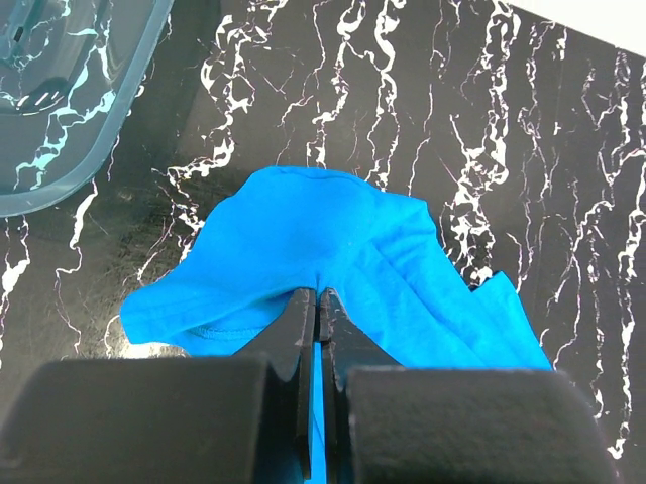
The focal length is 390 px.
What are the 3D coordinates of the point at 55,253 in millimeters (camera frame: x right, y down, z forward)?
(-220, 6, 317)

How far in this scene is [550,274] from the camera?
0.42 meters

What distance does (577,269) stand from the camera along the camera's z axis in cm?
43.1

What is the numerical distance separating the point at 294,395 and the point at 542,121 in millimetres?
494

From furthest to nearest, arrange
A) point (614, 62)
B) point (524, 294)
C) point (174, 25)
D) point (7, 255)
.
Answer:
point (614, 62) > point (524, 294) > point (174, 25) > point (7, 255)

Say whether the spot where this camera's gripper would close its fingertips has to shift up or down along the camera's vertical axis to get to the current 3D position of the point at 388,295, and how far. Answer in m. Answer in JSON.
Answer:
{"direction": "down", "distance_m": 0.025}

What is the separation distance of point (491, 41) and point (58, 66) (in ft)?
1.42

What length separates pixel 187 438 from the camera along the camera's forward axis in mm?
30

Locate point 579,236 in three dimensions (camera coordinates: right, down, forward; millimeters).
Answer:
(286, -11, 436)

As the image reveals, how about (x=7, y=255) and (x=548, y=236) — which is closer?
(x=7, y=255)

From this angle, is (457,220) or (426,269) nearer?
(426,269)

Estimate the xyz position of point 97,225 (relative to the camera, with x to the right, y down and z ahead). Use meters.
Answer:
(-0.190, -0.017, 0.327)

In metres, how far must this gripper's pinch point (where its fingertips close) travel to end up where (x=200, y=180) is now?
0.24

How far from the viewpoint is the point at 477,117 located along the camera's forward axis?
0.42 m

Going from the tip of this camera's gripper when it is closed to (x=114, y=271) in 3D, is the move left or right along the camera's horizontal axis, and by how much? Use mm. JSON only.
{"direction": "left", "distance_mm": 173}

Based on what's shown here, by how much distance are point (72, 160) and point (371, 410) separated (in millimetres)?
374

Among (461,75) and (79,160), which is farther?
(461,75)

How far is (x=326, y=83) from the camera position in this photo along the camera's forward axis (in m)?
0.39

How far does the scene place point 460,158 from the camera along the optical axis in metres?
0.41

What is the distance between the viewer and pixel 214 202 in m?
0.35

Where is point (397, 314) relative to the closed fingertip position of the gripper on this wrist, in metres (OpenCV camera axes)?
(0.066, 0.041, 0.200)

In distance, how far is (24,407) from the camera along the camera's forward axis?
31mm

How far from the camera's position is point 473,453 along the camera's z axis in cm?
2.9

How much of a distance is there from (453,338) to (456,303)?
0.111 ft

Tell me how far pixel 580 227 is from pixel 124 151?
47.5cm

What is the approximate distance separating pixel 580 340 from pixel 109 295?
0.47 m

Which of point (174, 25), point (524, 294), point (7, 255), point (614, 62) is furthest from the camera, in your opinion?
point (614, 62)
